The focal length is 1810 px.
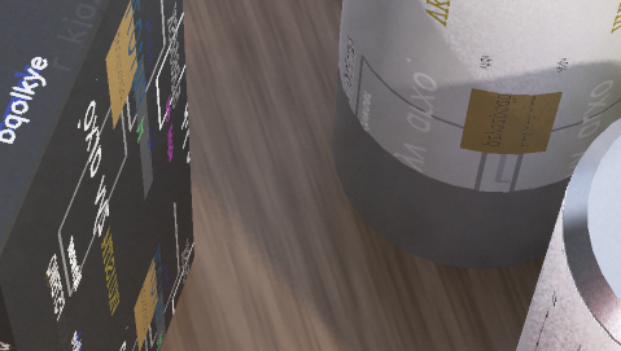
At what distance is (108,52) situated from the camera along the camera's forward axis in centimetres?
32.1

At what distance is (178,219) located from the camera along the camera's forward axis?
1.414ft

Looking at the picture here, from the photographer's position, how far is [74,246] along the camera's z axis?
1.098ft

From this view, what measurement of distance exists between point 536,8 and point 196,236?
0.446ft

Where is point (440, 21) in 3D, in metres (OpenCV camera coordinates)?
(0.027, -0.033, 0.384)

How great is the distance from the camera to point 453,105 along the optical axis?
407mm

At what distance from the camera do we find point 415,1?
38.5 cm

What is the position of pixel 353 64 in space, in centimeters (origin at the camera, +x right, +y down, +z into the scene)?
(1.0, -2.7, 43.1)

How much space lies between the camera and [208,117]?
1.609ft

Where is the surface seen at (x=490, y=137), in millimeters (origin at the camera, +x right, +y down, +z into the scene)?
(41, -9, 414)

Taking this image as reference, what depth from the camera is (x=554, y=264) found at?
13.75 inches

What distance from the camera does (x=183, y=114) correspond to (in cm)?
40.4

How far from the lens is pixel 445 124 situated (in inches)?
16.34
